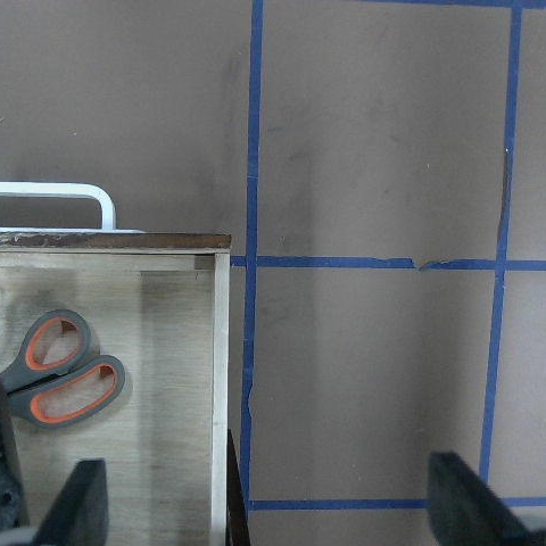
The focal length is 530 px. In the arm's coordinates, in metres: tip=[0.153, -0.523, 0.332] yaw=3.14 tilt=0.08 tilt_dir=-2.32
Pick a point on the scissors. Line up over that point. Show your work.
Scissors: at (54, 363)
Going straight down, the gripper lands at: (231, 353)
Gap right in the picture ≈ -0.122 m
Gap up in the picture ≈ -0.010 m
Picture right, in the arm's axes = (cos(yaw), sin(yaw)) = (cos(3.14), sin(3.14)) = (-1.000, 0.002)
Picture up, in the arm's axes = (-sin(yaw), cos(yaw)) = (-0.002, -1.000)
Move = gap right × picture right + gap up × picture up = -0.122 × (-1.000, 0.002) + (-0.010) × (-0.002, -1.000) = (0.122, 0.010) m
New position = tip + move = (0.153, -0.523) + (0.122, 0.010) = (0.275, -0.513) m
Length of the move = √(0.122² + 0.010²) = 0.122 m
Lined up already (within 0.02 m)? 0.122 ≥ 0.02, so no
